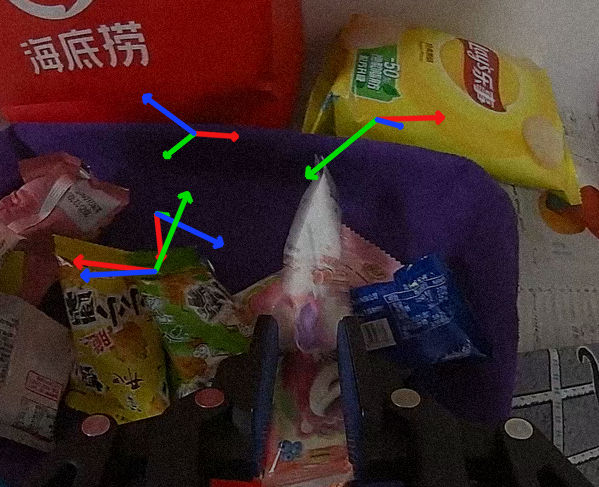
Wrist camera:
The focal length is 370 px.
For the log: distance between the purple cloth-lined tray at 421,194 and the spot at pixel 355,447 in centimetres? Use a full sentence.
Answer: Measured in 3D, the distance from the purple cloth-lined tray at 421,194 to the spot at pixel 355,447 is 14.6cm.
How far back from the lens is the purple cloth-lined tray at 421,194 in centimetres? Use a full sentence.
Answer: The camera sees the purple cloth-lined tray at 421,194 at a depth of 18.5cm.
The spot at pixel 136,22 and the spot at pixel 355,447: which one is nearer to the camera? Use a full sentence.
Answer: Between the spot at pixel 136,22 and the spot at pixel 355,447, the lens is nearest to the spot at pixel 355,447.
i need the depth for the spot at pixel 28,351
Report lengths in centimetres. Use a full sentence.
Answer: The spot at pixel 28,351 lies at roughly 13.8cm from the camera.
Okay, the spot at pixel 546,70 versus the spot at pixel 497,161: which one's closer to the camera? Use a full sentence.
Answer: For the spot at pixel 546,70 versus the spot at pixel 497,161, closer to the camera is the spot at pixel 497,161.
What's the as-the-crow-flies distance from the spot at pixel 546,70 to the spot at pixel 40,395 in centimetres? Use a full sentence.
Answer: Between the spot at pixel 546,70 and the spot at pixel 40,395, the distance is 40.9cm.
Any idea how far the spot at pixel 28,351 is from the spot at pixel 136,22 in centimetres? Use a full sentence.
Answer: The distance separating the spot at pixel 28,351 and the spot at pixel 136,22 is roughly 16.4cm.
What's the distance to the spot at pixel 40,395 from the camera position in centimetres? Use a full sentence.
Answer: The depth of the spot at pixel 40,395 is 13.5cm.
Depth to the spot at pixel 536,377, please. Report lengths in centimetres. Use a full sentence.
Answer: The camera sees the spot at pixel 536,377 at a depth of 15.5cm.
